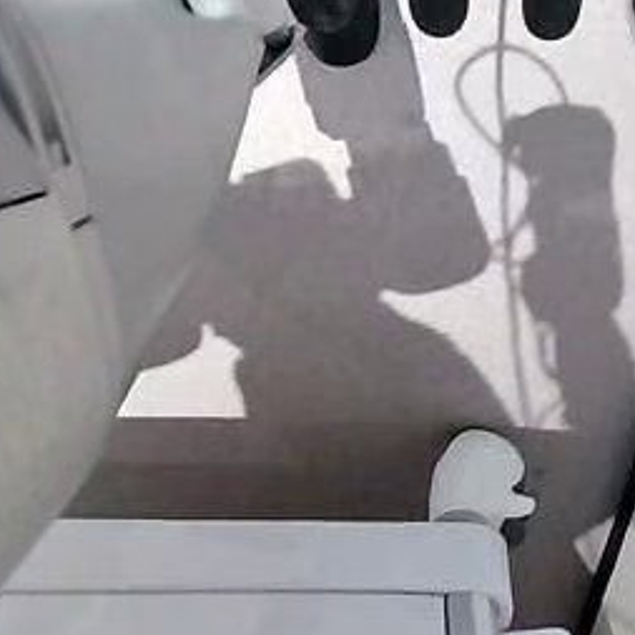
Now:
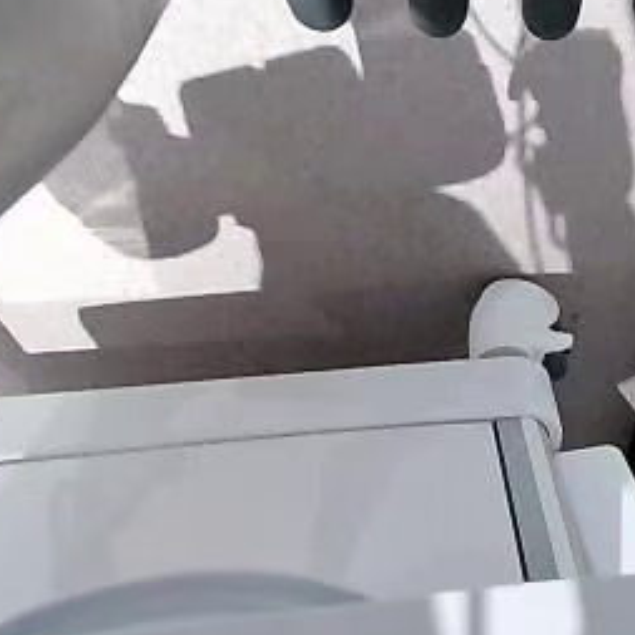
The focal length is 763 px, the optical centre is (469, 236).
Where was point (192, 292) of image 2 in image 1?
[161, 413]
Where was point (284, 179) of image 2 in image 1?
[268, 315]
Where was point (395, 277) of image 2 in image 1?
[363, 420]
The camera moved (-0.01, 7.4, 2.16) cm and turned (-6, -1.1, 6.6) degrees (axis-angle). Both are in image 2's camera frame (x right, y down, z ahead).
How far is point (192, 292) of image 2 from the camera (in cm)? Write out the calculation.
Same point in image 1: (161, 413)
Lens distortion: small
With the camera's turn undone = (161, 413) rotated by (6, 1.1, -6.6) degrees = (201, 362)
Disparity in y = 362 - 292 = 70 px
Pixels from centre = 362 - 236 = 126 px
Depth = (focal length × move down - pixels from centre × move ahead) / disparity = (763 × 7.4 - 126 × 2.16) / 70 = (5646.2 - 272.16) / 70 = 5374.04 / 70 = 76.8 cm
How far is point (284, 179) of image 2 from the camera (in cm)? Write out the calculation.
Same point in image 1: (268, 315)
Lens distortion: small
With the camera's turn undone = (268, 315) rotated by (6, 1.1, -6.6) degrees = (291, 256)
Disparity in y = 256 - 179 = 77 px
Pixels from centre = 256 - 236 = 20 px
Depth = (focal length × move down - pixels from centre × move ahead) / disparity = (763 × 7.4 - 20 × 2.16) / 77 = (5646.2 - 43.2) / 77 = 5603 / 77 = 72.8 cm
